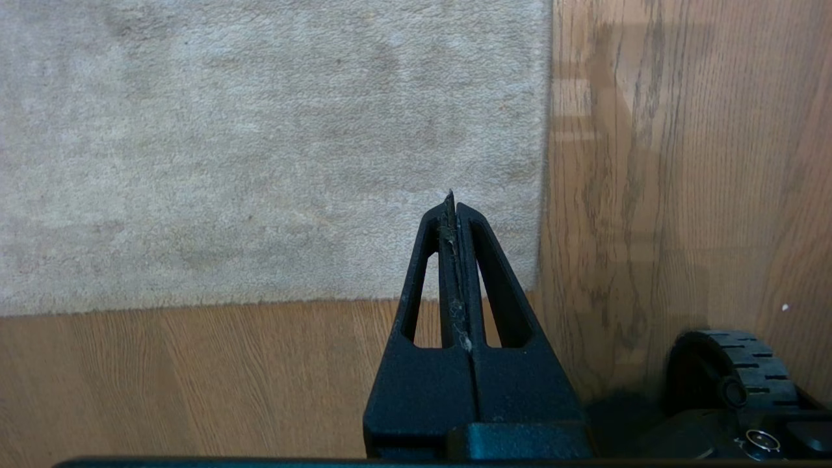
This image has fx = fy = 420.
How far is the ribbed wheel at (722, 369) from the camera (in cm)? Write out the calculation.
Real span ≈ 12.8 cm
Endpoints: (667, 372), (784, 366)
Span in the image = √((784 - 667)² + (372 - 366)²) = 117 px
Distance = focal length · real span / span in the image = 420 · 12.8 / 117 = 45.9 cm
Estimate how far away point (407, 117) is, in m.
0.460
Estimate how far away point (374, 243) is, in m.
0.503
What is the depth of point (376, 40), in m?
0.437
